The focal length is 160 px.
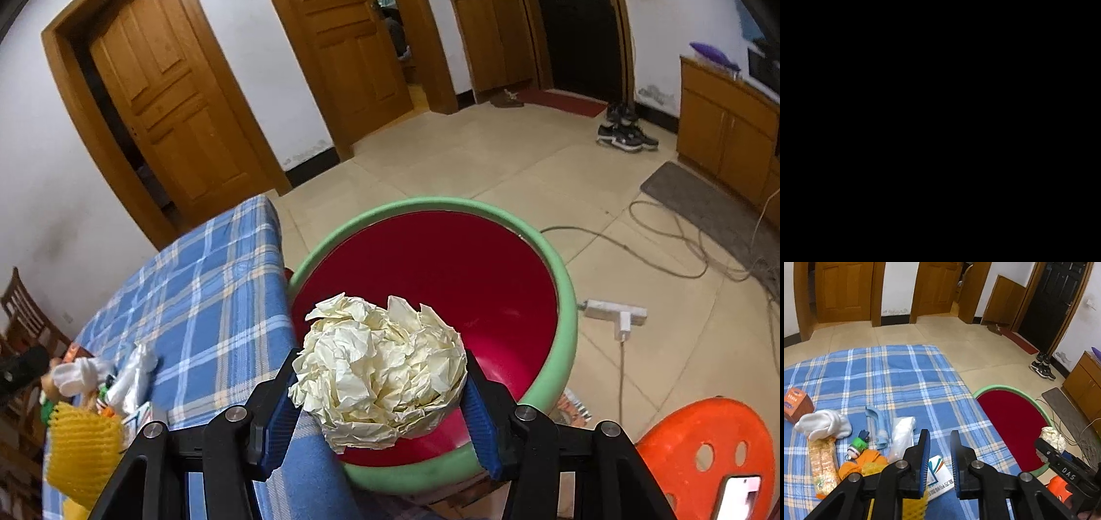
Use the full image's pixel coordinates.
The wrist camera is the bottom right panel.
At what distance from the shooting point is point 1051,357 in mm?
2033

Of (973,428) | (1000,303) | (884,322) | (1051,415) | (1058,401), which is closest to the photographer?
(973,428)

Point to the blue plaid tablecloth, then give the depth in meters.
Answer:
(892, 383), 0.295 meters

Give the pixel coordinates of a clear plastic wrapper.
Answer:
(903, 432)

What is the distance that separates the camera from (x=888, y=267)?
115.6 cm

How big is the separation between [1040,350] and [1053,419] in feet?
5.364

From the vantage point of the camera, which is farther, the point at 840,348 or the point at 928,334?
the point at 928,334

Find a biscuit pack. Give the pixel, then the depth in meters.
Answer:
(823,463), 0.146 meters

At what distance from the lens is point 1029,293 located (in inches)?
80.47

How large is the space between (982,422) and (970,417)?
26mm

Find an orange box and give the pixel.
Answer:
(796, 404)

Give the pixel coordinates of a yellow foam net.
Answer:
(914,516)

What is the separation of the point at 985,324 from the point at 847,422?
8.517ft

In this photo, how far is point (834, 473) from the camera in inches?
5.64

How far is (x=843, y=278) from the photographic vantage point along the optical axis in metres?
1.192

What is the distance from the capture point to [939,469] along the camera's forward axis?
0.186m

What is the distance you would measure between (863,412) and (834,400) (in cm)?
6.8

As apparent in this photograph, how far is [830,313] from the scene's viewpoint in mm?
1437

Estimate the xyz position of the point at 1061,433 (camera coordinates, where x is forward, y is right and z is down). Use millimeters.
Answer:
(1050, 1040, 361)

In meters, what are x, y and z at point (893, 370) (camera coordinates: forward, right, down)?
(0.318, -0.103, -0.043)

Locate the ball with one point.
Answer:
(1053, 436)

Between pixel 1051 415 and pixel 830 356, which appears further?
pixel 1051 415

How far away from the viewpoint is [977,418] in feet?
0.931
